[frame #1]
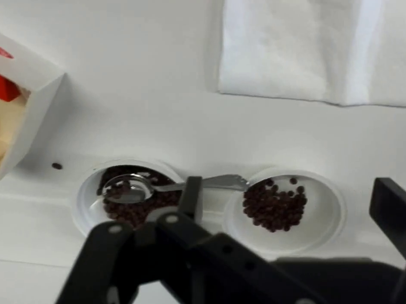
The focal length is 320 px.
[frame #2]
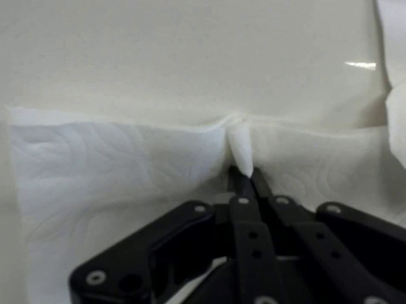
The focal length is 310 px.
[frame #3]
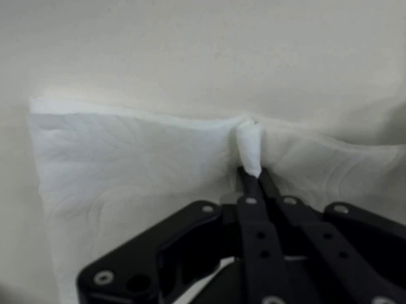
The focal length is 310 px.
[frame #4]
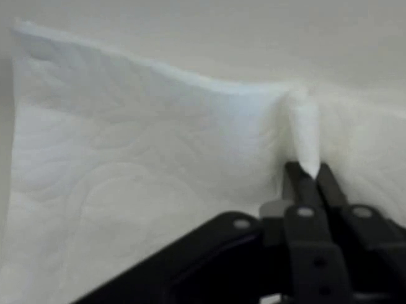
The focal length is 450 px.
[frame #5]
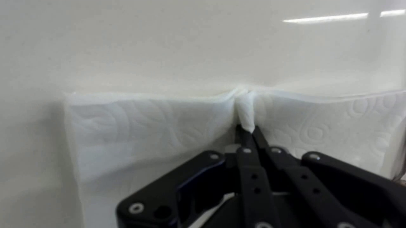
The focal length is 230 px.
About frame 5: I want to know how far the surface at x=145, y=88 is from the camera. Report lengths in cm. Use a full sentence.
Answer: The surface at x=145, y=88 lies at roughly 13.8 cm from the camera.
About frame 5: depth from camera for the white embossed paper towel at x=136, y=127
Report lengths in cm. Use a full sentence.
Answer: The depth of the white embossed paper towel at x=136, y=127 is 14.4 cm.
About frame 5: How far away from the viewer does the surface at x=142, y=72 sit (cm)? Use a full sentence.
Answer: From the lens, the surface at x=142, y=72 is about 13.3 cm away.
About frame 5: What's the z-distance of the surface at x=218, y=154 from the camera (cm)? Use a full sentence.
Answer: The z-distance from the camera to the surface at x=218, y=154 is 12.2 cm.
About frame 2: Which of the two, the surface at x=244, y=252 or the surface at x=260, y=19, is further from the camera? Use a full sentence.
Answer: Of the two, the surface at x=244, y=252 and the surface at x=260, y=19, the farther is the surface at x=260, y=19.
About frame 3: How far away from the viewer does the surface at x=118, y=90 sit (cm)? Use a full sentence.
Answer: The z-distance from the camera to the surface at x=118, y=90 is 14.9 cm.
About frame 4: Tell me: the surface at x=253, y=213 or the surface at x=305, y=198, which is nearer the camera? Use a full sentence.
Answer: Between the surface at x=253, y=213 and the surface at x=305, y=198, the one closer to the camera is the surface at x=305, y=198.
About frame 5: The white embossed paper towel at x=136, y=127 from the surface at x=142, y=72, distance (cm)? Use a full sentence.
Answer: Going straight from the white embossed paper towel at x=136, y=127 to the surface at x=142, y=72 covers 3.4 cm.
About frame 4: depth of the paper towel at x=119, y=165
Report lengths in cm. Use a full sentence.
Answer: The camera sees the paper towel at x=119, y=165 at a depth of 18.1 cm.
